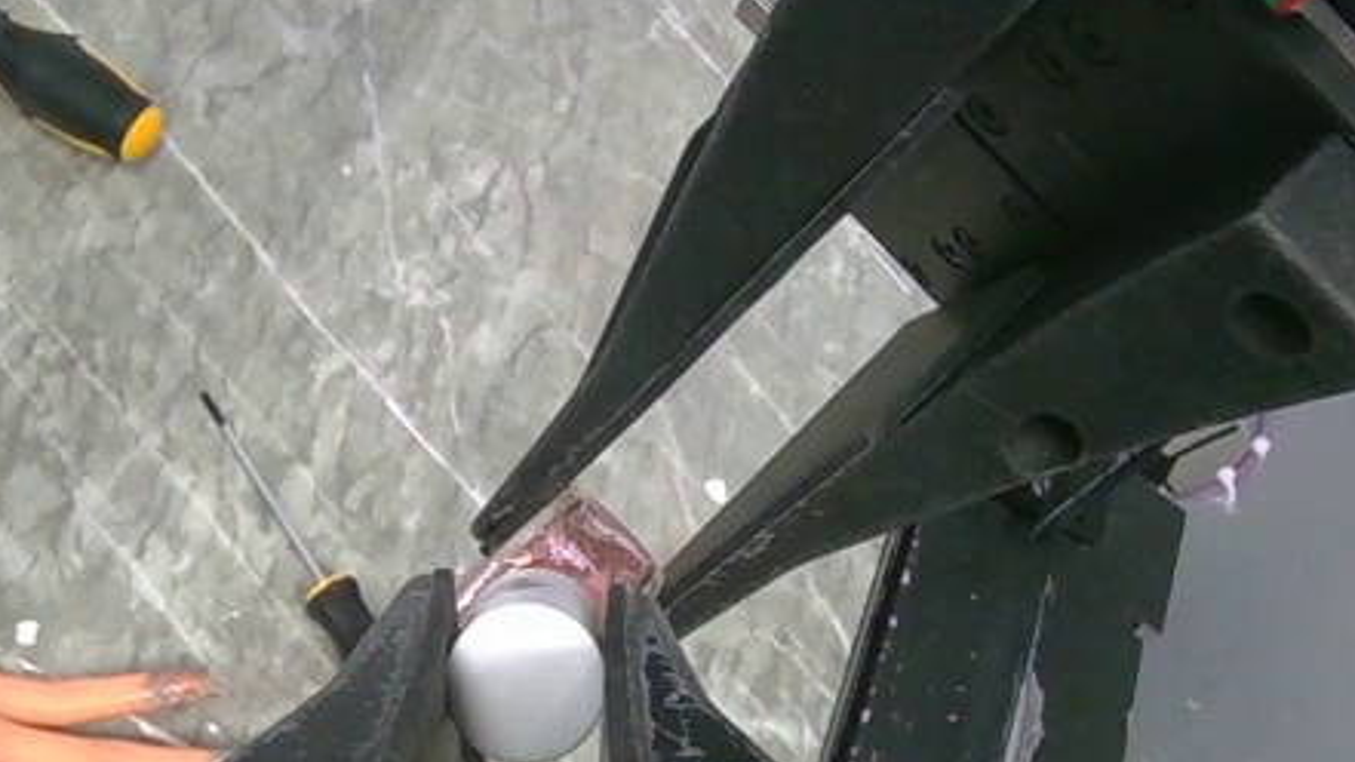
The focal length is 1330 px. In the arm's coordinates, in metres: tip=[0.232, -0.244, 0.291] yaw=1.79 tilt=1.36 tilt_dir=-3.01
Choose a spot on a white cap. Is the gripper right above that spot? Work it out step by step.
White cap: pixel (523, 665)
Spot straight below the gripper: (544, 615)
Gap right in the image ~ -0.009 m
Gap up in the image ~ -0.012 m
Image right, in the arm's axes = (cos(yaw), sin(yaw)) = (cos(1.79), sin(1.79)) = (-0.217, 0.976)
Image up, in the arm's axes = (-sin(yaw), cos(yaw)) = (-0.976, -0.217)
Move = gap right * image right + gap up * image up = -0.009 * (-0.217, 0.976) + (-0.012) * (-0.976, -0.217) = (0.014, -0.006) m
New position = tip + move = (0.232, -0.244) + (0.014, -0.006) = (0.246, -0.250) m
Distance to move = sqrt(0.014**2 + (-0.006)**2) = 0.015 m
Lined up (within 0.02 m)? 0.015 < 0.02, so yes
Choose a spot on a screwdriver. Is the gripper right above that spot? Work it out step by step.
Screwdriver: pixel (53, 81)
Spot straight below the gripper: (544, 615)
Gap right in the image ~ -0.091 m
Gap up in the image ~ 0.248 m
Image right, in the arm's axes = (cos(yaw), sin(yaw)) = (cos(1.79), sin(1.79)) = (-0.217, 0.976)
Image up, in the arm's axes = (-sin(yaw), cos(yaw)) = (-0.976, -0.217)
Move = gap right * image right + gap up * image up = -0.091 * (-0.217, 0.976) + 0.248 * (-0.976, -0.217) = (-0.222, -0.143) m
New position = tip + move = (0.232, -0.244) + (-0.222, -0.143) = (0.010, -0.387) m
Distance to move = sqrt((-0.222)**2 + (-0.143)**2) = 0.264 m
Lined up (within 0.02 m)? 0.264 >= 0.02, so no
